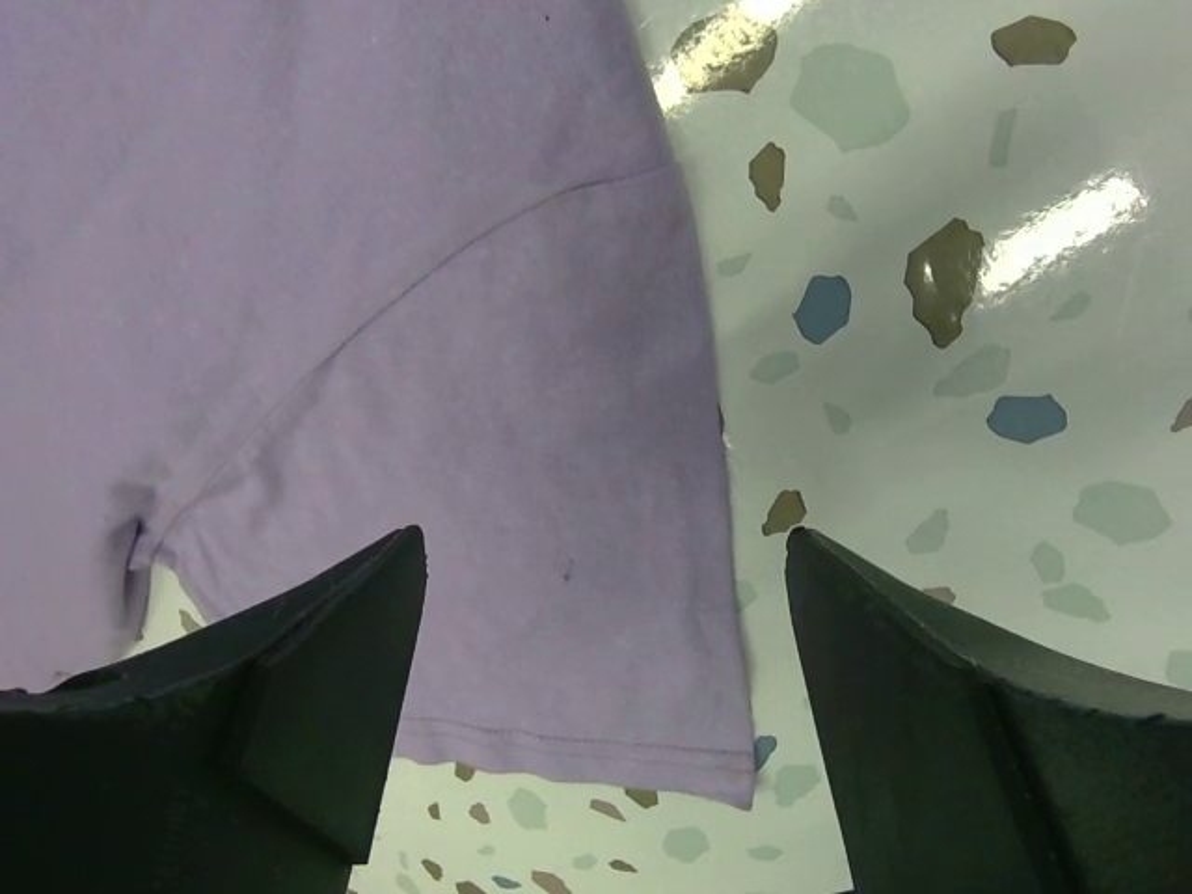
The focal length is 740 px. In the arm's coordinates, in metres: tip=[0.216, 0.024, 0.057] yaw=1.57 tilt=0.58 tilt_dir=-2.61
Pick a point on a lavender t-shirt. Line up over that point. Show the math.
Lavender t-shirt: at (349, 261)
Going straight down, the gripper lands at: (664, 459)
Error right in the picture ≈ -0.087 m
Error up in the picture ≈ 0.048 m
Picture right, in the arm's axes = (cos(yaw), sin(yaw)) = (cos(1.57), sin(1.57)) = (0.001, 1.000)
Picture up, in the arm's axes = (-sin(yaw), cos(yaw)) = (-1.000, 0.001)
Move = error right × picture right + error up × picture up = -0.087 × (0.001, 1.000) + 0.048 × (-1.000, 0.001) = (-0.048, -0.087) m
New position = tip + move = (0.216, 0.024) + (-0.048, -0.087) = (0.168, -0.063) m
Length of the move = √((-0.048)² + (-0.087)²) = 0.099 m
Lined up before moving (within 0.02 m)? 0.099 ≥ 0.02, so no
